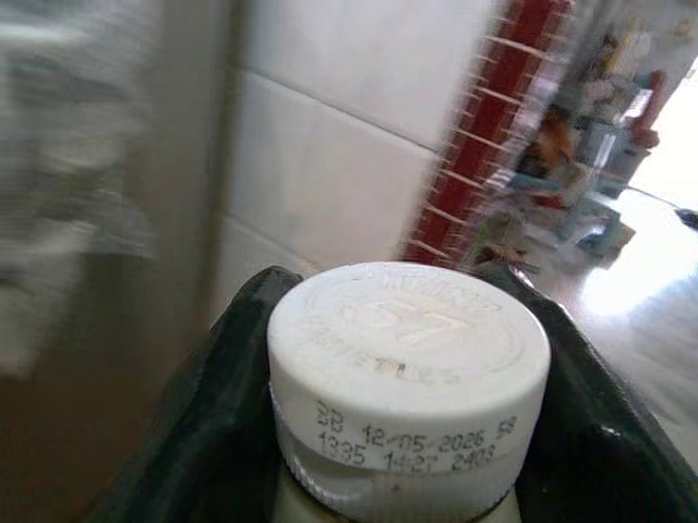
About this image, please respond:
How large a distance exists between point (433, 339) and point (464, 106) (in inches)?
18.90

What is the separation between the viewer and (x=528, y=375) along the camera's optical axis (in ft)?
0.185

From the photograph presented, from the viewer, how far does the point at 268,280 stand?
79 millimetres

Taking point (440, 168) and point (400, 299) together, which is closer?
point (400, 299)

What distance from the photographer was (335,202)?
61.2 centimetres

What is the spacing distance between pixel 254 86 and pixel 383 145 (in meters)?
0.202

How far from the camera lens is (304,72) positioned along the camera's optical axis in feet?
1.868

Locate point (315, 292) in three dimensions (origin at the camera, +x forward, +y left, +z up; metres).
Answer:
(0.071, 0.005, -0.005)

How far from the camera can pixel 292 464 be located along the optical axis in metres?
0.061

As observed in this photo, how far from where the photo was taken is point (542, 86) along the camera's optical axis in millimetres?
459

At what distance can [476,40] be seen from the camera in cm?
46.5

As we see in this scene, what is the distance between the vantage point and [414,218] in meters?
0.567

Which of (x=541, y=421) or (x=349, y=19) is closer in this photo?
(x=541, y=421)

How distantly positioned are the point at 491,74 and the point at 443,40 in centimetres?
6.5

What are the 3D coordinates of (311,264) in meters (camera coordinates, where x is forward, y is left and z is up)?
(0.666, 0.054, -0.009)

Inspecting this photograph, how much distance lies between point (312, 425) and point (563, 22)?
0.492 metres

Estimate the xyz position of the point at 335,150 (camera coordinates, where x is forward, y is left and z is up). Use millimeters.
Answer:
(587, 16, 141)

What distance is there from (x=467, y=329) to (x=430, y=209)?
49.8 centimetres

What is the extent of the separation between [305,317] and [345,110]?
53.5cm

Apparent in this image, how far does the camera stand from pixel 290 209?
65.0 centimetres

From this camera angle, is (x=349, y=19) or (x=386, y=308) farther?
(x=349, y=19)
